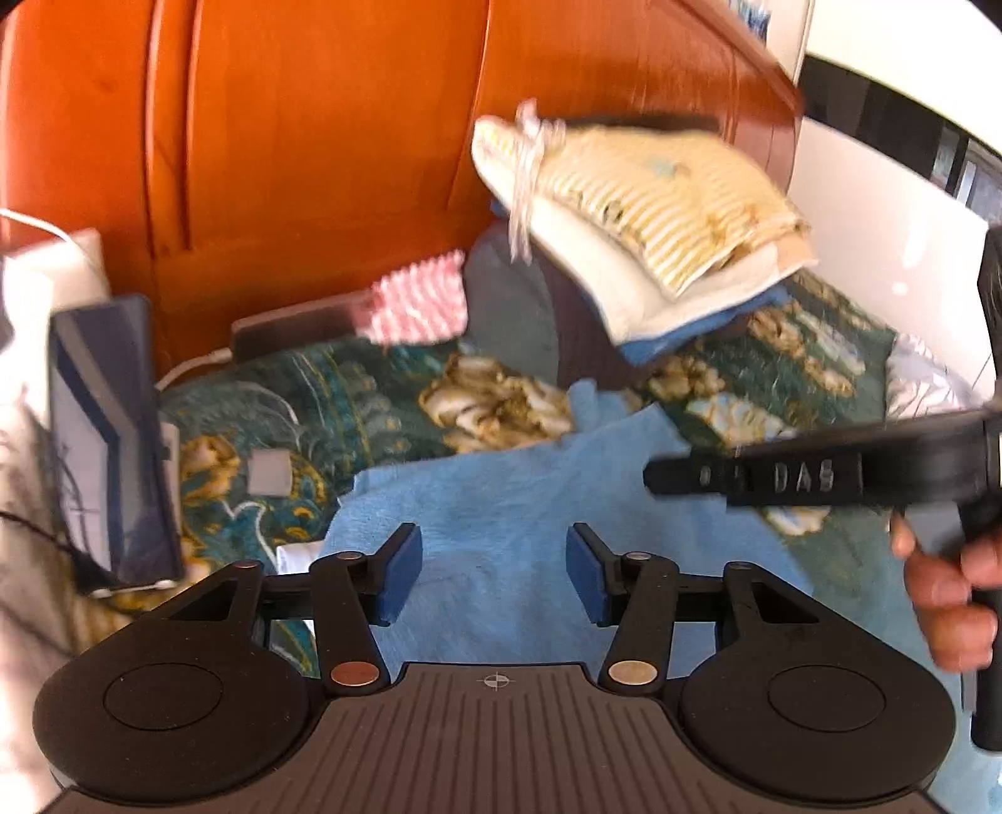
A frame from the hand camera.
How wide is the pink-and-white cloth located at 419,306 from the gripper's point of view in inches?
3.6 inches.
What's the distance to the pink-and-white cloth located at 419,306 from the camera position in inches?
18.4 inches.
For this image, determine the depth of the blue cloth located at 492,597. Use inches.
6.7 inches.
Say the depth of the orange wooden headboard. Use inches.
11.2 inches.
